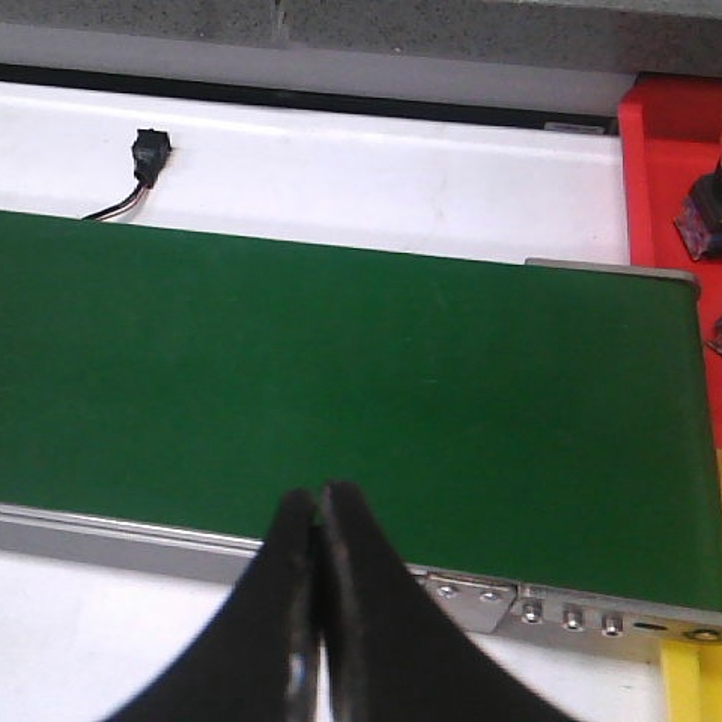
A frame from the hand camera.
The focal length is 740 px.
The gripper is lined up with the red tray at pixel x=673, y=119 once it moves 21.8 centimeters to the right and 3.8 centimeters up.
Only counting the approach direction, the red tray is forward of the fingertip plane by 38.7 centimeters.
